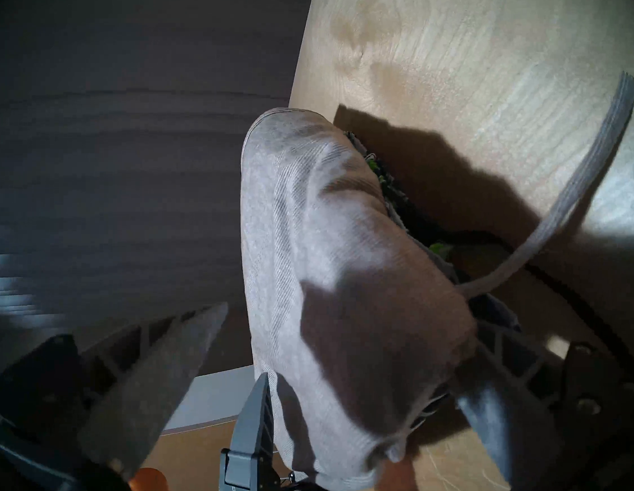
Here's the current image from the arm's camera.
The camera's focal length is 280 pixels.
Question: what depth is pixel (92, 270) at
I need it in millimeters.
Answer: around 1332 millimeters

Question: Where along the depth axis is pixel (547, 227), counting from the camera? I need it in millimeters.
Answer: around 102 millimeters

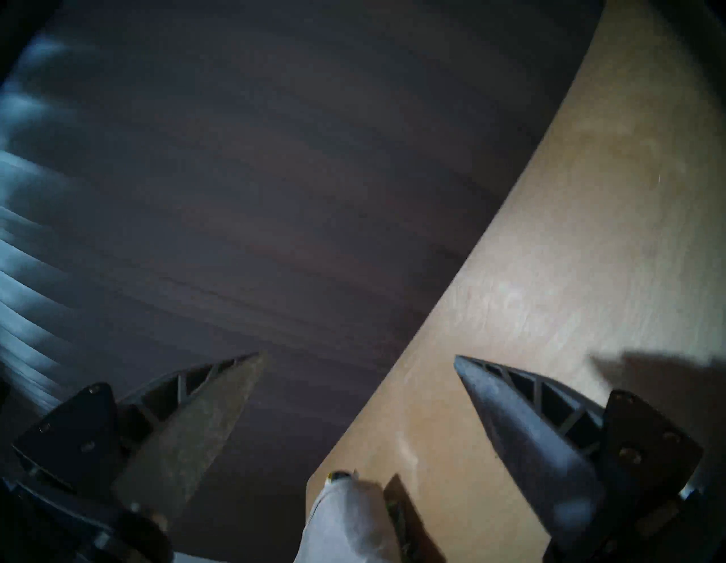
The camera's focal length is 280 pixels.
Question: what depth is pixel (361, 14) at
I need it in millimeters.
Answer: around 393 millimeters

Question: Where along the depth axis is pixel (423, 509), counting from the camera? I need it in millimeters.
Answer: around 284 millimeters

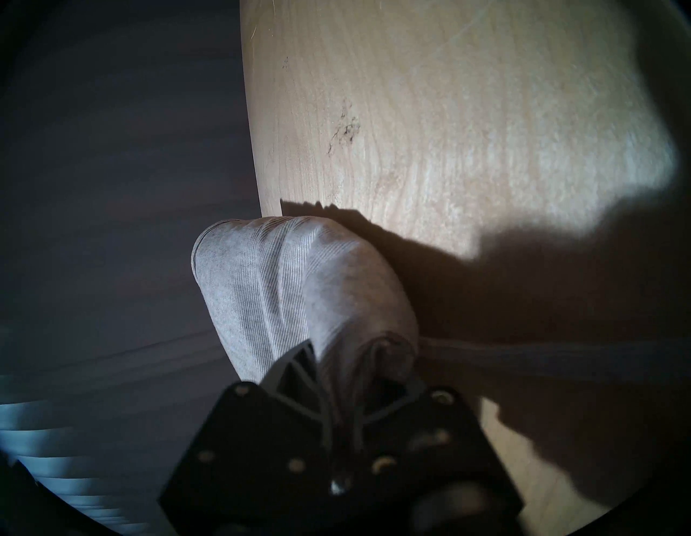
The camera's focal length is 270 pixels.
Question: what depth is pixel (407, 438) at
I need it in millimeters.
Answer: around 60 millimeters

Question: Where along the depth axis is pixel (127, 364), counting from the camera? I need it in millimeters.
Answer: around 880 millimeters

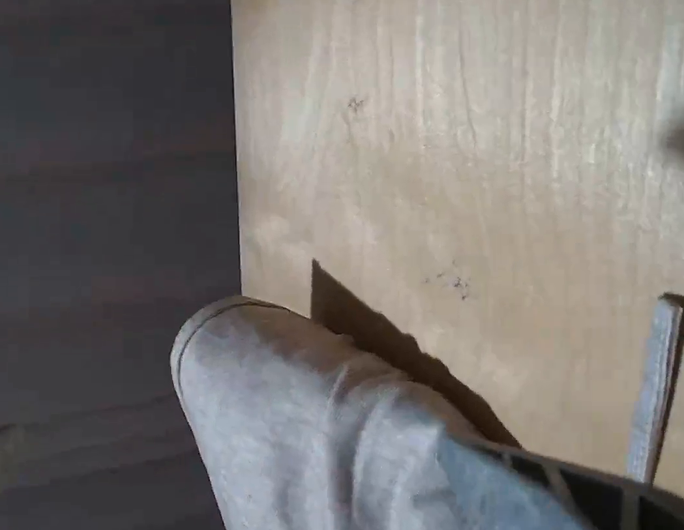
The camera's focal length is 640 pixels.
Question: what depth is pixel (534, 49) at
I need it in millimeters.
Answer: around 201 millimeters

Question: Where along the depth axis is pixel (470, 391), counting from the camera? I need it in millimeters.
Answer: around 265 millimeters

